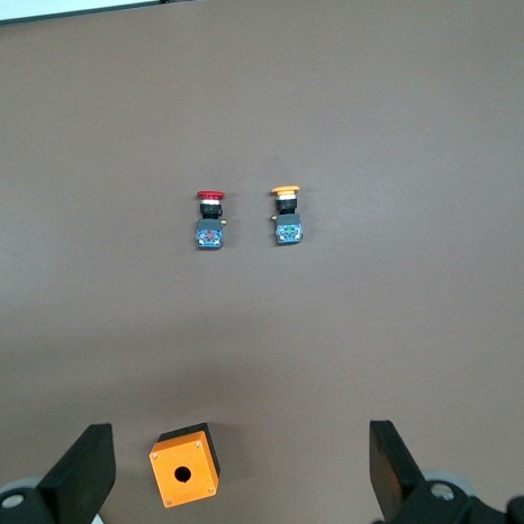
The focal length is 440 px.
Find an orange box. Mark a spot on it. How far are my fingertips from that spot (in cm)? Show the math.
Where the fingertips would meet: at (241, 430), depth ≈ 16.4 cm
Orange box: at (186, 469), depth ≈ 57.9 cm
Ahead = object depth − fingertip depth = 57.9 − 16.4 = 41.5 cm
Right of the fingertips ≈ -10.2 cm
Down from the fingertips ≈ 20.5 cm
Total distance = √(ahead² + right² + down²) = √(41.5² + (-10.2)² + 20.5²) = 47.4 cm
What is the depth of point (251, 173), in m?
0.615
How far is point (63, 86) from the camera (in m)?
0.607
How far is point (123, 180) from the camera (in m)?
0.613
